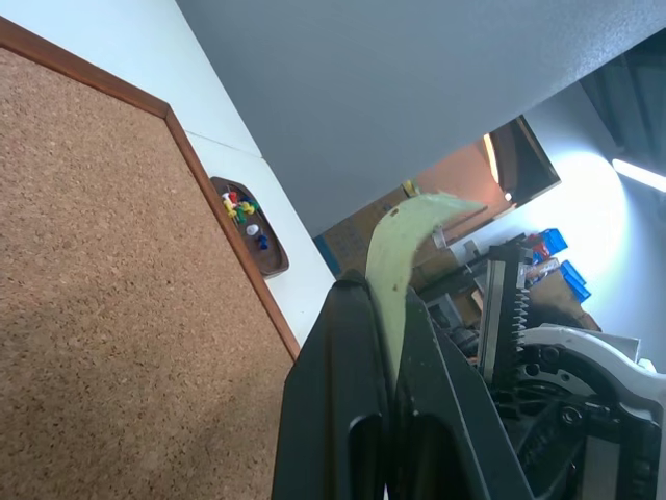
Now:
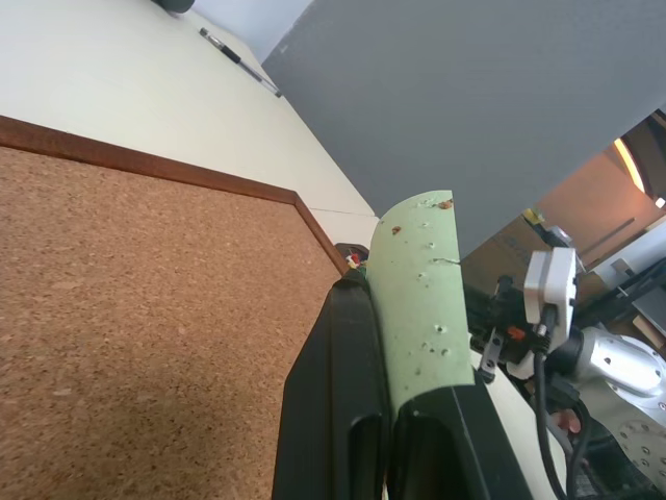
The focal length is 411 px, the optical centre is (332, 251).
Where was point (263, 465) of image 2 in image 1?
[58, 461]
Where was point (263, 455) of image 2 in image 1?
[61, 446]
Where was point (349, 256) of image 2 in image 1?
[225, 194]
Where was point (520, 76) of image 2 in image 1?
[427, 43]
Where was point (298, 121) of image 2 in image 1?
[184, 28]
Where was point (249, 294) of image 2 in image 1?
[75, 216]
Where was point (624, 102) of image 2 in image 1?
[509, 94]
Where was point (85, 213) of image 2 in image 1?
out of view
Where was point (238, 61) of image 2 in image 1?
out of view
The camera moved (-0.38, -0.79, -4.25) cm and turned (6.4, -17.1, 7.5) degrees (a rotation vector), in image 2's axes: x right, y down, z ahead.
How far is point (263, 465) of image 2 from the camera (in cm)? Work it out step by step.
In image 1: (58, 461)
Lens distortion: small
Without the rotation = (58, 461) rotated by (-6.4, 17.1, -7.5) degrees = (227, 515)
Disparity in y = 515 - 465 = 50 px
Pixels from centre = 515 - 251 = 264 px
Depth = (focal length × move down - pixels from centre × move ahead) / disparity = (411 × (-0.79) - 264 × (-4.25)) / 50 = (-324.69 - (-1122)) / 50 = 797.31 / 50 = 15.9 cm
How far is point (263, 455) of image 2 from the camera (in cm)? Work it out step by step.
In image 1: (61, 446)
Lens distortion: small
Without the rotation = (61, 446) rotated by (-6.4, 17.1, -7.5) degrees = (228, 500)
Disparity in y = 500 - 455 = 45 px
Pixels from centre = 500 - 251 = 249 px
Depth = (focal length × move down - pixels from centre × move ahead) / disparity = (411 × (-0.79) - 249 × (-4.25)) / 45 = (-324.69 - (-1058.25)) / 45 = 733.56 / 45 = 16.3 cm
